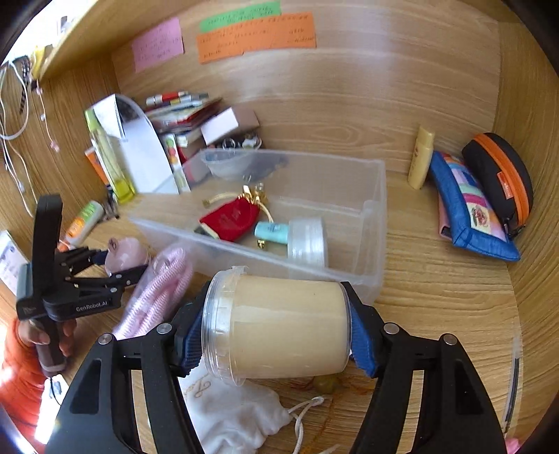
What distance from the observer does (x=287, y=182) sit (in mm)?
286

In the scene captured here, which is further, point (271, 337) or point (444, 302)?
point (444, 302)

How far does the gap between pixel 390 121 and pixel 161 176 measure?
15.88 inches

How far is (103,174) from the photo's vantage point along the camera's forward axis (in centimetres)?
36.0

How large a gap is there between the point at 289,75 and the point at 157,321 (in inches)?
14.38

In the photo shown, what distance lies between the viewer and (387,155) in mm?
320

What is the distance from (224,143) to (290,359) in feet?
1.069

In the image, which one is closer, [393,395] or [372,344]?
[393,395]

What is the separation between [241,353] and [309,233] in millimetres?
106

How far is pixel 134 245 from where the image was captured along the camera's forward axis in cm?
21.3

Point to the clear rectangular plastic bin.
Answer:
(370, 217)

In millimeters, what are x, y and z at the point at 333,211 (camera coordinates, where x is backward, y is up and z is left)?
(-276, 27, -75)

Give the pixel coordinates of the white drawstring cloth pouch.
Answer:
[231,416]

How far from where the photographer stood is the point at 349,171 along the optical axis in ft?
0.781

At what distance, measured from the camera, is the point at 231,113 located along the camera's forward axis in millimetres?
286

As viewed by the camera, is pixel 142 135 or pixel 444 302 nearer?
pixel 444 302

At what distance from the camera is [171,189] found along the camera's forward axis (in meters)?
0.261

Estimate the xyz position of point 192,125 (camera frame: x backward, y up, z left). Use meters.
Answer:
(-0.292, 0.168, 0.132)

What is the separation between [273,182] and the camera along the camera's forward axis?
0.296m

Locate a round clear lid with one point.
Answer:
[307,243]
